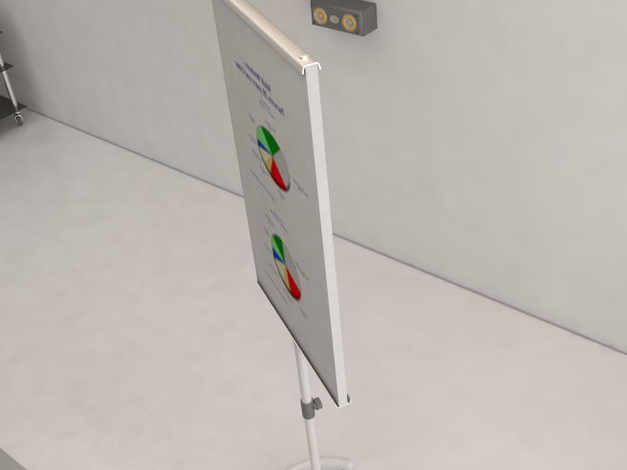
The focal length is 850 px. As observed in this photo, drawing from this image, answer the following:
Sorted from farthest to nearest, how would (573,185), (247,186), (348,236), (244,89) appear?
(348,236)
(573,185)
(247,186)
(244,89)

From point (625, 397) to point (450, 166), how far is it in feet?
4.27

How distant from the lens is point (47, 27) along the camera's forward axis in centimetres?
575

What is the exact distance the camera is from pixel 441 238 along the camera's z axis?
432cm

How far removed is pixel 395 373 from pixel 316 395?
0.38 m

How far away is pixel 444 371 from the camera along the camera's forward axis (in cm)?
392

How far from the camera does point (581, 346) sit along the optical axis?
3976mm

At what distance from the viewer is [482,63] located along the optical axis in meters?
3.62

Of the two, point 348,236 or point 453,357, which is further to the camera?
point 348,236

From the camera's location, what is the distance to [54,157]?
19.3 feet

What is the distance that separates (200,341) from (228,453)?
750 mm

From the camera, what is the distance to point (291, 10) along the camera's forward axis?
4.19m

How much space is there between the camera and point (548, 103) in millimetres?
3512

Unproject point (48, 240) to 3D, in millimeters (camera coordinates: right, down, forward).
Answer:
(-1590, 32, 5068)

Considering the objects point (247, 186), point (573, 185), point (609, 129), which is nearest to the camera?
point (247, 186)

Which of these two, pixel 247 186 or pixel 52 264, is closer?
pixel 247 186

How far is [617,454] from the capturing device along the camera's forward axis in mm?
3459

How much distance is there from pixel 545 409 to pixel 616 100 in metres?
1.34

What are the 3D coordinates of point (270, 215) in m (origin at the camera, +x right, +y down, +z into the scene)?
(-0.13, -0.06, 2.48)

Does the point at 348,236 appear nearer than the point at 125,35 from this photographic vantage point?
Yes

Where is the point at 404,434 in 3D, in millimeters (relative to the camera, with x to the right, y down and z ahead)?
(394, 861, 3639)

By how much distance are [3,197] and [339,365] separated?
12.6ft

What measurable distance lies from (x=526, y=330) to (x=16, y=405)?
246cm
